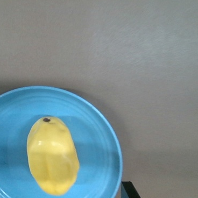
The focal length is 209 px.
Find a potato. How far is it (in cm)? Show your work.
Location: (53, 154)
Endpoints: (42, 118), (61, 194)
Size in the image = √((61 - 42)² + (194 - 118)²) = 78 px
Physical size ≈ 8.5 cm
Distance from the camera = focal length · physical size / size in the image = 209 · 8.5 / 78 = 22.8 cm
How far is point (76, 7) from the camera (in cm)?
24.0
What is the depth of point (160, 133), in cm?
26.3
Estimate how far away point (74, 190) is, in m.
0.28
